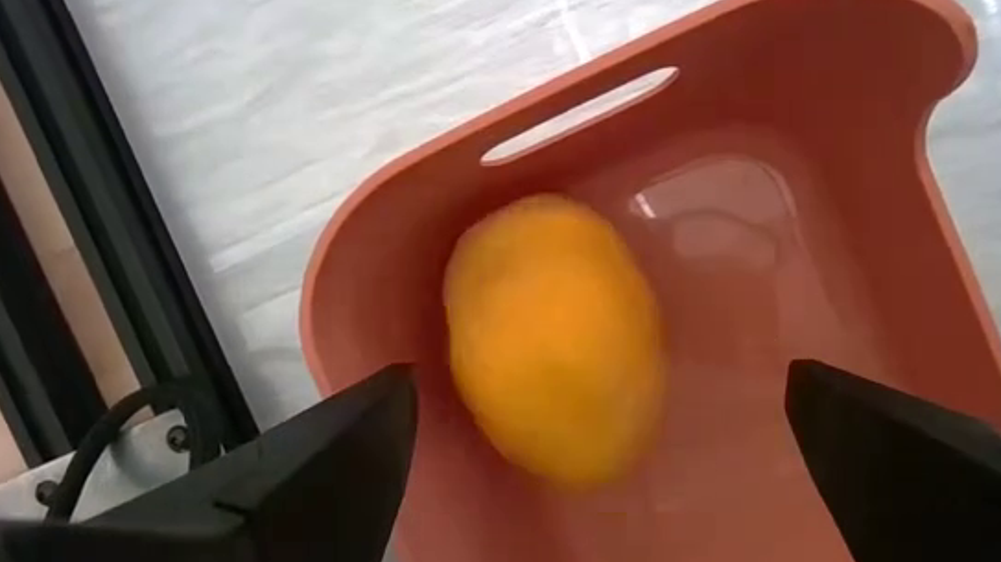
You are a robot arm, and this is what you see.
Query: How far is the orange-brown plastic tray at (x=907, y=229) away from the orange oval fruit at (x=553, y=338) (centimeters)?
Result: 9
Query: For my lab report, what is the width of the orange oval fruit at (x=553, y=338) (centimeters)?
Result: 6
